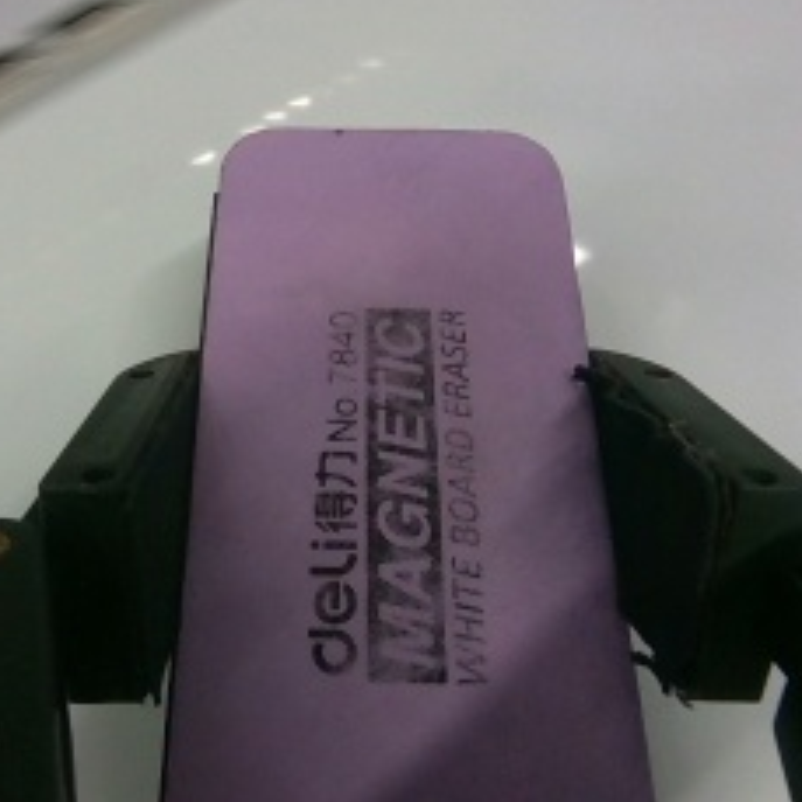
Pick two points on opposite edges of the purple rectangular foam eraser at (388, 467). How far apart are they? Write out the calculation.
Actual size ≈ 4.4 cm
Edges: (197, 467), (597, 467)
Apparent size = 597 − 197 = 400 px
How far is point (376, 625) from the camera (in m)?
0.078
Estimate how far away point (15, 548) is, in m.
0.064
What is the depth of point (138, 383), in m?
0.087
